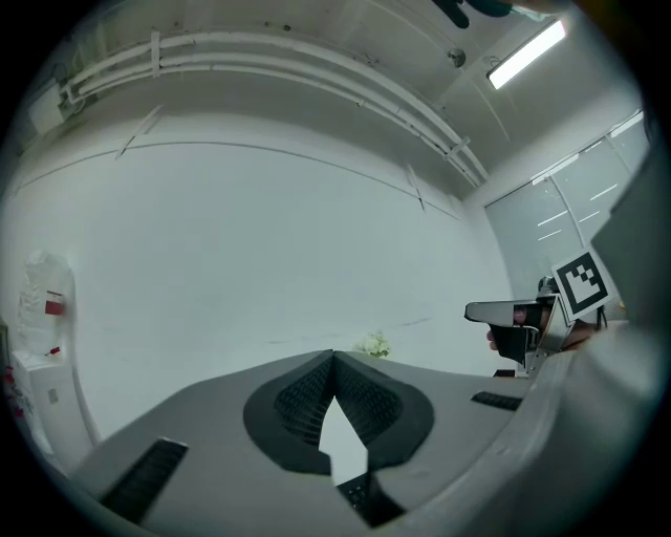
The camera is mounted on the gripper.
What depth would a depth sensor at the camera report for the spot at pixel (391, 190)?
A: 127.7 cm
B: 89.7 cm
A
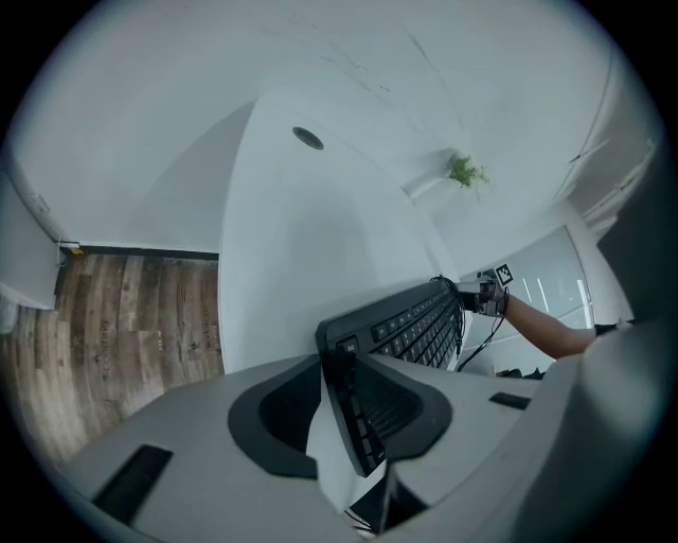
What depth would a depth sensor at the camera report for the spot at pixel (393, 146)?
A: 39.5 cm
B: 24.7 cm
A
